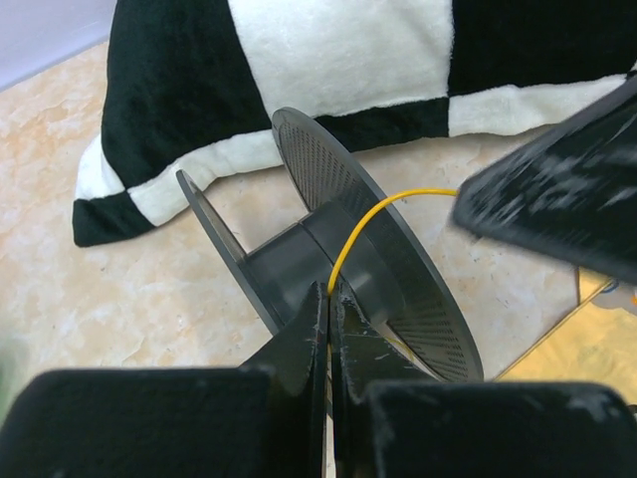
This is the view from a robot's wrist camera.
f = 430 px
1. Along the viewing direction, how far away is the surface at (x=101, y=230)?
0.404m
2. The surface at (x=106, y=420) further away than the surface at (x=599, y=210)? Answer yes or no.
no
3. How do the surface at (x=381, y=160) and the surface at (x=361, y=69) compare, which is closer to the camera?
the surface at (x=361, y=69)
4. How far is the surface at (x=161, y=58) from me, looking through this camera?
0.320m
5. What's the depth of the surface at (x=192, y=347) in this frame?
0.361m
